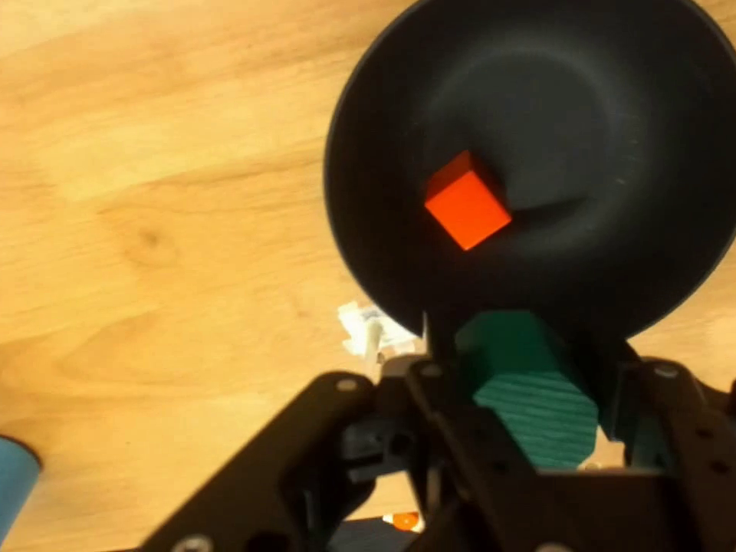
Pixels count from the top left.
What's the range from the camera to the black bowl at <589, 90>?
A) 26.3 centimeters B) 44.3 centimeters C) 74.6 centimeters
A
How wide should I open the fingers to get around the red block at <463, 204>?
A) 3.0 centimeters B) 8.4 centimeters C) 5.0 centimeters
A
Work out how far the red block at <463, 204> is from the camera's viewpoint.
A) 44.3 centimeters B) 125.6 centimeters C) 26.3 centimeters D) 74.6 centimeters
C
